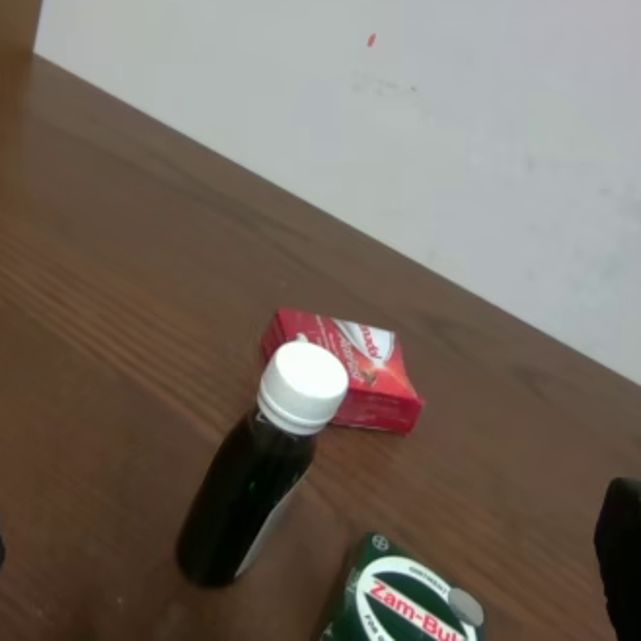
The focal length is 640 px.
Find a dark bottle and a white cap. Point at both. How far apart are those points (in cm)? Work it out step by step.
Dark bottle: at (263, 458), depth ≈ 22.9 cm
White cap: at (302, 390), depth ≈ 21.7 cm
Offset in the image plane ≈ 3.0 cm
Depth offset = 22.9 − 21.7 = 1.2 cm
Total distance = √(offset in the image plane² + depth offset²) = √(3.0² + 1.2²) = 3.2 cm
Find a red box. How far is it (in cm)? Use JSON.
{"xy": [384, 404], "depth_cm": 37.6}
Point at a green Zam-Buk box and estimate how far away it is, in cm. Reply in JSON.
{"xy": [402, 604], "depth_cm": 26.3}
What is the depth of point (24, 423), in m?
0.301
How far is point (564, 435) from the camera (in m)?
0.474
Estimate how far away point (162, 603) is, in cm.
25.5
